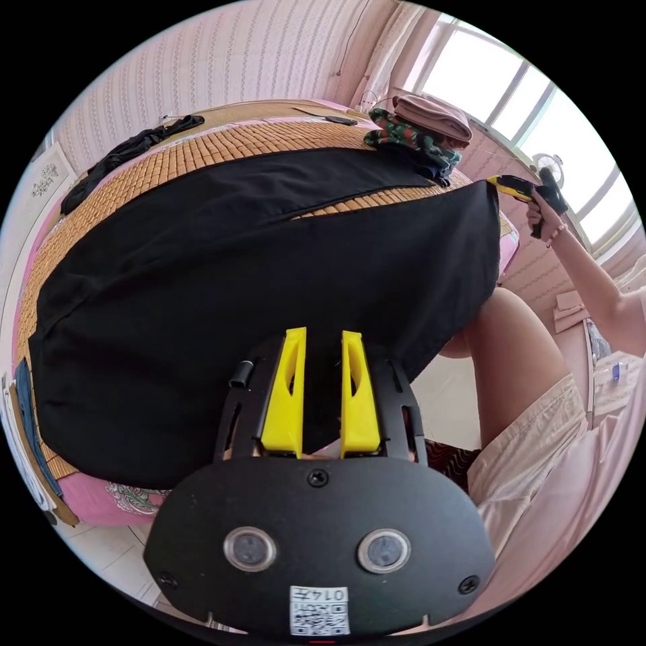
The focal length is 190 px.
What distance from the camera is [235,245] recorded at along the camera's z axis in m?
0.232

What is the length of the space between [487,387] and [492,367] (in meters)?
0.045

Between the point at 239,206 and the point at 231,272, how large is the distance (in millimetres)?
139

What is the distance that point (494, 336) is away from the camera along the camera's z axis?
32.2 cm

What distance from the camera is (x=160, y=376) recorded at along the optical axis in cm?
16.9

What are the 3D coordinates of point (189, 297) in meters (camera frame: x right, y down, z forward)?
(-0.172, -0.041, 0.204)

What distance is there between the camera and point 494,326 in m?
0.325

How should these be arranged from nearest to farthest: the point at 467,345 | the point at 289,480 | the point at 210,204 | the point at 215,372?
the point at 289,480, the point at 215,372, the point at 210,204, the point at 467,345

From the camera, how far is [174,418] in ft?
0.525

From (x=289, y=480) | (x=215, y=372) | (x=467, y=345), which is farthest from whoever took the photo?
(x=467, y=345)

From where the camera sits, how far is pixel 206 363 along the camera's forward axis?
0.188 m

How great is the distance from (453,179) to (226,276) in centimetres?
109.2

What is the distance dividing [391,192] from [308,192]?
22.0 centimetres

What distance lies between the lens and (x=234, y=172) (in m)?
0.307

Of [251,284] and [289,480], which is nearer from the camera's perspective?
[289,480]

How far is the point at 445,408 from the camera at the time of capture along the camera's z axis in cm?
98.1

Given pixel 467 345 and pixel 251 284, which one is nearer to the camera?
pixel 251 284

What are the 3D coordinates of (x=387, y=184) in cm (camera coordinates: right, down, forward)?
(15.9, -36.7, 38.5)

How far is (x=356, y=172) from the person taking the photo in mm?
381

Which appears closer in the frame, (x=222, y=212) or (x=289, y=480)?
(x=289, y=480)

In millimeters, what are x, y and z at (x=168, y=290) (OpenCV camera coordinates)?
(-209, -52, 201)

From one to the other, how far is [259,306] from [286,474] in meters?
0.194

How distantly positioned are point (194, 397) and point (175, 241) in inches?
9.33
